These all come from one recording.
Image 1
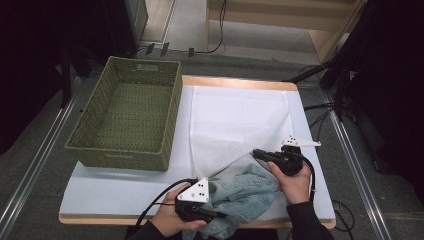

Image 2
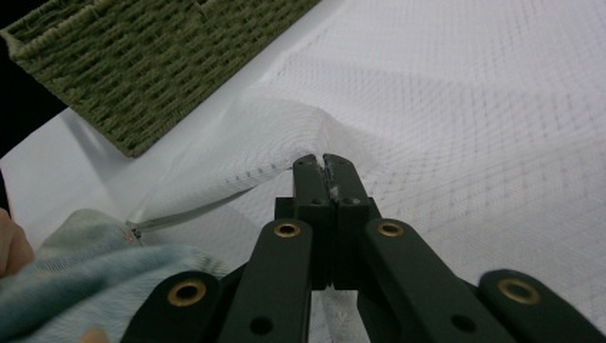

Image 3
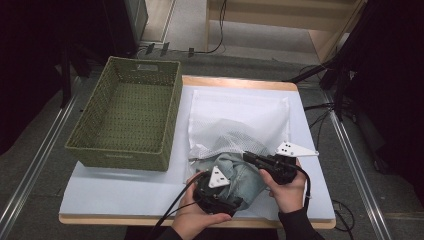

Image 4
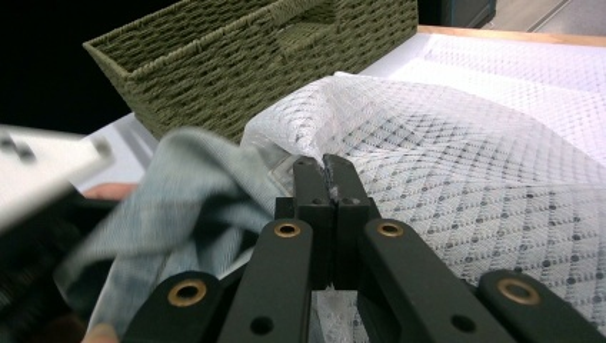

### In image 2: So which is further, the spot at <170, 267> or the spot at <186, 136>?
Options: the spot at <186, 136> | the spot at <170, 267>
the spot at <186, 136>

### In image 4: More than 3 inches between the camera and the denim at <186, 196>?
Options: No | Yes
Yes

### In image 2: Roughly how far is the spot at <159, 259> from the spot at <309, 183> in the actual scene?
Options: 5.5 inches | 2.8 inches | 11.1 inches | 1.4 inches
5.5 inches

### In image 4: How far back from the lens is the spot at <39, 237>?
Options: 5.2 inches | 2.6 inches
5.2 inches

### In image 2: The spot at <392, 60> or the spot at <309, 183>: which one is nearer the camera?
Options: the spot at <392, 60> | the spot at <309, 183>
the spot at <309, 183>

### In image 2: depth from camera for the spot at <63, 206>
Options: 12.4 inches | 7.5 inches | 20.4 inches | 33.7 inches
12.4 inches

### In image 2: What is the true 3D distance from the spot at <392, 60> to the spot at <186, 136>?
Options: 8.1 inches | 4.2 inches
8.1 inches

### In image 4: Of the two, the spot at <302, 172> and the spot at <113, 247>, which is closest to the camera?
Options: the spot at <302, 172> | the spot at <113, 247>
the spot at <302, 172>

